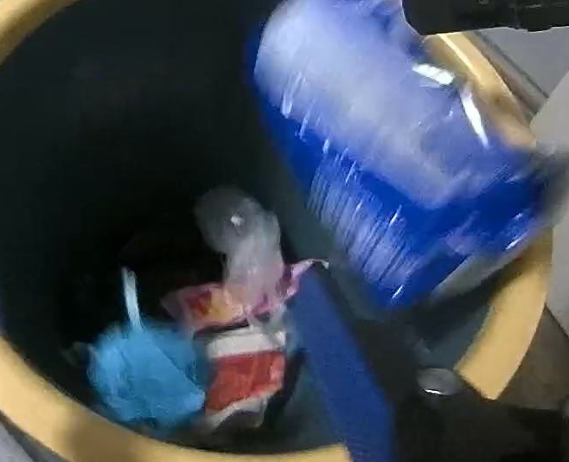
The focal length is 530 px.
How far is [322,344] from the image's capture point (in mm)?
102

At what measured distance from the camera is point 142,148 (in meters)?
0.332

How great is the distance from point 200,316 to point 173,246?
6.2cm

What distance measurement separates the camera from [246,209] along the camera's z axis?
391 mm

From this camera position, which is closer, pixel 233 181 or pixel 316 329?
pixel 316 329

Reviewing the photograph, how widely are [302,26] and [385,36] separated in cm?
2.9

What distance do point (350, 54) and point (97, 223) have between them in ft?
0.791

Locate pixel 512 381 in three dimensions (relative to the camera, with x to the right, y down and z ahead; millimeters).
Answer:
(221, 146, 461)

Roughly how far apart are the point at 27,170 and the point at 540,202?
0.733ft

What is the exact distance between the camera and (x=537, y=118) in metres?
0.409

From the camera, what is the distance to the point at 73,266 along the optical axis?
340 mm

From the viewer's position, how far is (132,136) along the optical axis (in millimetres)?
316

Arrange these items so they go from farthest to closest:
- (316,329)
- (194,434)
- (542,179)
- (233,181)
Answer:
1. (233,181)
2. (194,434)
3. (542,179)
4. (316,329)

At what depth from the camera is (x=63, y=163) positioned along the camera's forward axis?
0.899 ft

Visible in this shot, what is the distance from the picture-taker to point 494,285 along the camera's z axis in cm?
20.2

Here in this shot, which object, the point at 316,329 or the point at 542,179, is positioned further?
the point at 542,179

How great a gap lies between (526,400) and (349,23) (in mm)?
424

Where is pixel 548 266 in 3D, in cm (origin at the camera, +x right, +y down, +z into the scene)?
(10.6, 1.8, 19.3)

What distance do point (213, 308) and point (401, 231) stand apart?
221 mm

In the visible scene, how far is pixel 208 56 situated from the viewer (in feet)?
0.970

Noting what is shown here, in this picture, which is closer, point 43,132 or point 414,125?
point 414,125

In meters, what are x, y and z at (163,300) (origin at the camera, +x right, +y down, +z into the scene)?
(-0.084, 0.051, 0.371)

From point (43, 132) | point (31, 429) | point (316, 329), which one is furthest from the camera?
point (43, 132)
